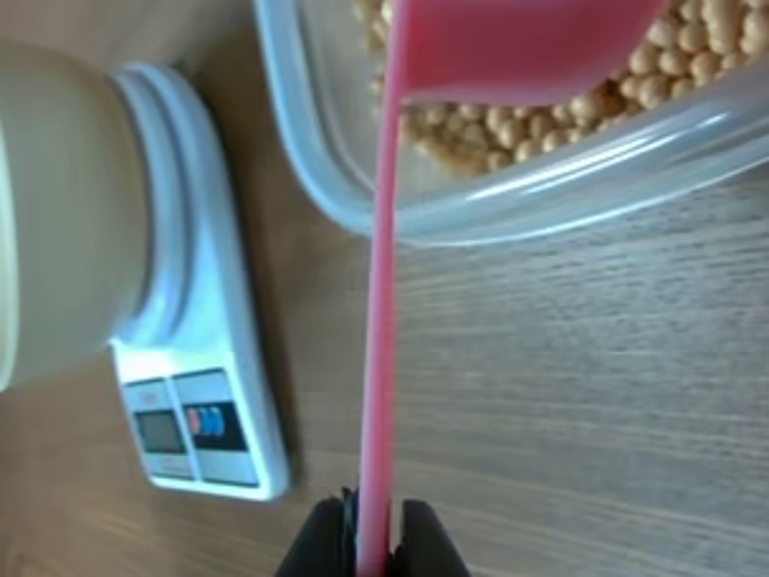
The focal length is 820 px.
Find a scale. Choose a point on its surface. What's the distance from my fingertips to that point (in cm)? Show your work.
Where the fingertips would meet: at (374, 540), depth ≈ 9.5 cm
Scale: at (196, 393), depth ≈ 39.1 cm
Ahead = object depth - fingertip depth = 39.1 - 9.5 = 29.6 cm
Right of the fingertips ≈ -8.5 cm
Down from the fingertips ≈ 3.9 cm
Straight-line distance = √(ahead² + right² + down²) = √(29.6² + (-8.5)² + 3.9²) = 31.0 cm
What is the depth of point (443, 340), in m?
0.27
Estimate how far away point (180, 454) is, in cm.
42.3
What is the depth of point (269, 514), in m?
0.39
